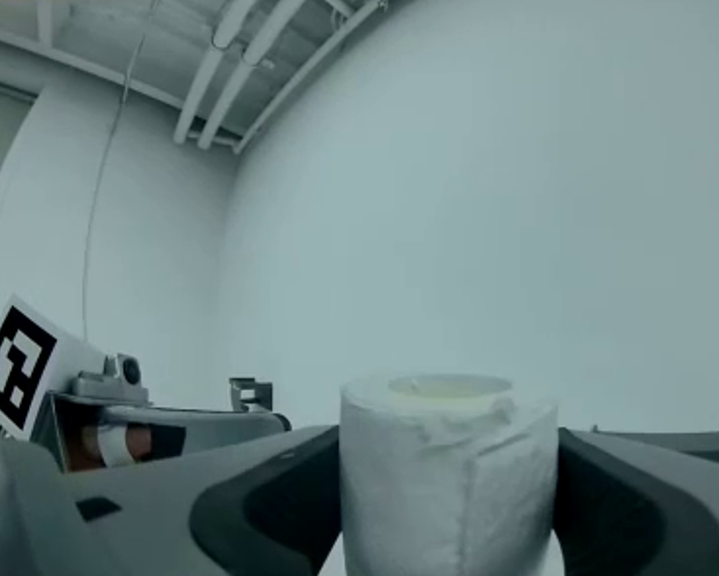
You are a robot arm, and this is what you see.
Query: What is the direct line distance between pixel (569, 363) and pixel (422, 30), in centimetres? A rough figure will do. Use a full sentence.
Result: Measured point to point, pixel (569, 363) and pixel (422, 30) are 107 centimetres apart.
Query: What's the z-distance of pixel (359, 206) from the camera, in centimetres? A rough figure will do. Tell me briefly.
Result: The distance between the lens and pixel (359, 206) is 80 centimetres.
Query: Give the pixel coordinates of the roll. If it isn't there, say 'None'.
Result: (449, 533)
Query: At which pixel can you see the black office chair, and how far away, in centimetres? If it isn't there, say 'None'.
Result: None
